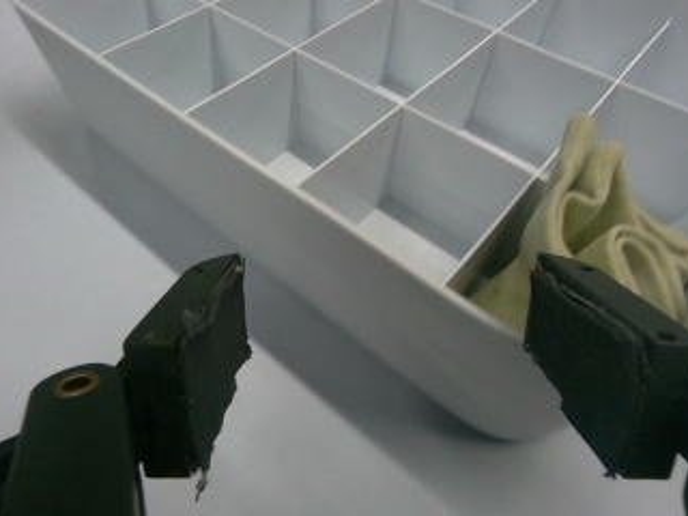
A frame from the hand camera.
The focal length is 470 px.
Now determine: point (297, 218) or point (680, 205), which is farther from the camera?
point (680, 205)
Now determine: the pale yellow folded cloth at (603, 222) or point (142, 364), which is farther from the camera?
pale yellow folded cloth at (603, 222)
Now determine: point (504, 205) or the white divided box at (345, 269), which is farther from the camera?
point (504, 205)
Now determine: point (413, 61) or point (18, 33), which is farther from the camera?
point (18, 33)
